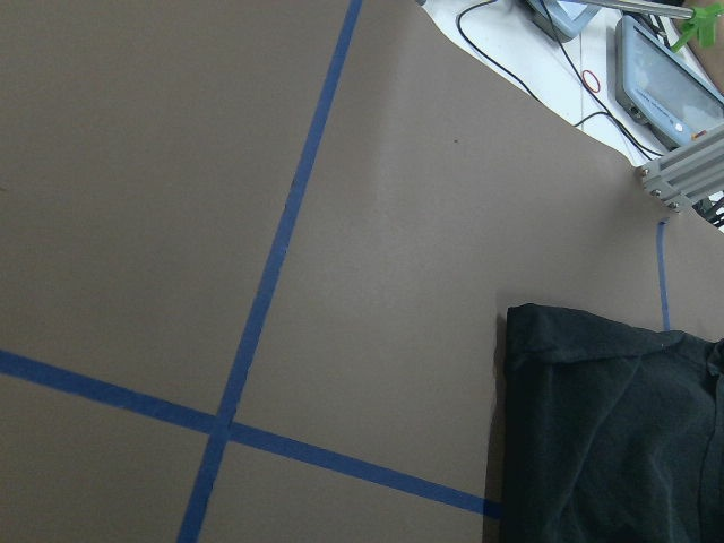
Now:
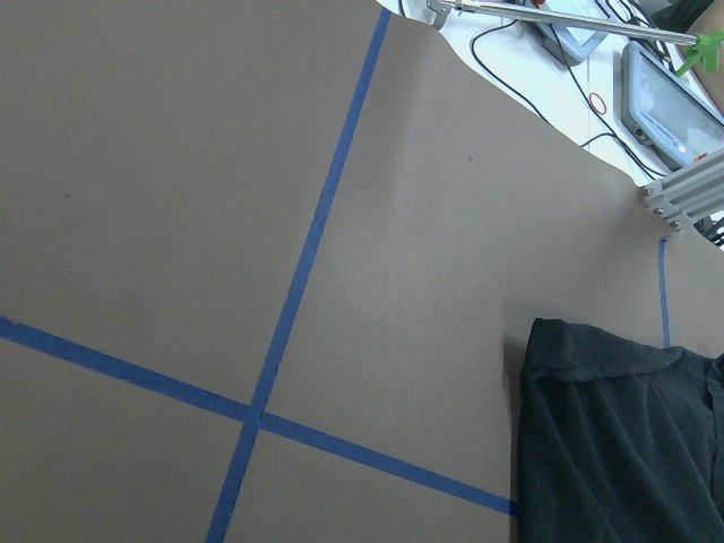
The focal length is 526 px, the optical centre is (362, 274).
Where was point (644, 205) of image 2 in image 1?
[641, 186]
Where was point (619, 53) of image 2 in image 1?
[612, 28]
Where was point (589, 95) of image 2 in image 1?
[582, 72]
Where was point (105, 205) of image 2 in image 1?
[50, 200]
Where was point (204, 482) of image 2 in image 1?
[165, 502]
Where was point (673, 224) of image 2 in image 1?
[671, 206]
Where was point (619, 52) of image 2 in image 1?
[612, 27]
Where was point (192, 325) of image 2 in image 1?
[150, 329]
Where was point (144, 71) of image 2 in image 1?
[93, 53]
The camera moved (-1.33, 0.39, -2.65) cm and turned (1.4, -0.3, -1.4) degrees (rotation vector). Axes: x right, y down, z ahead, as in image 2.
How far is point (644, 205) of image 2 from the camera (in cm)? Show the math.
Match in image 1: (641, 186)
Lens distortion: small
Without the rotation = (641, 186) rotated by (-1.4, 0.3, 1.4) degrees = (645, 206)
Disparity in x = 645 - 644 = 1 px, too small to triangulate
Depth ≈ 61.6 cm
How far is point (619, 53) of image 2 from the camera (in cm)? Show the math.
Match in image 1: (612, 28)
Lens distortion: small
Without the rotation = (612, 28) rotated by (-1.4, 0.3, 1.4) degrees = (618, 49)
Disparity in y = 49 - 53 = -4 px, too small to triangulate
Depth ≈ 99.5 cm
